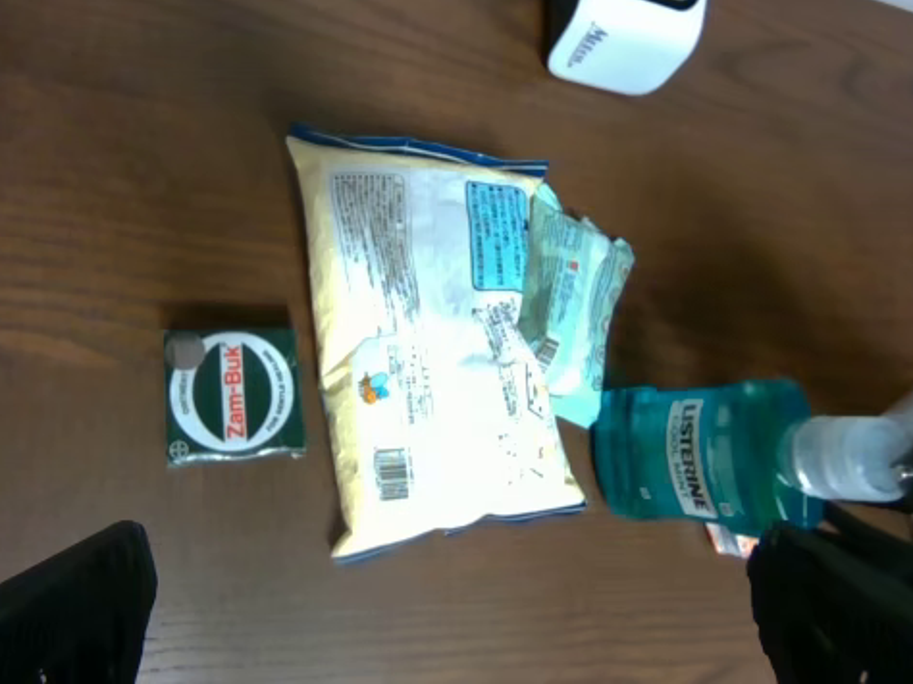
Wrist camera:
The teal wipes packet at (580, 263) lies to the gripper's right.
The bottle at (692, 446) lies to the gripper's right.
The green Zam-Buk box at (234, 367) lies to the gripper's left.
Seen from the wrist camera, the white snack bag at (438, 413) is offset from the fingertips by 0.4 cm left.
Looking down the gripper's axis, the fingertips are behind the bottle at (692, 446) by 17.7 cm.
Looking down the gripper's axis, the fingertips are behind the green Zam-Buk box at (234, 367) by 18.6 cm.
Along the tool axis, the teal wipes packet at (580, 263) sits beyond the tool tip by 27.2 cm.
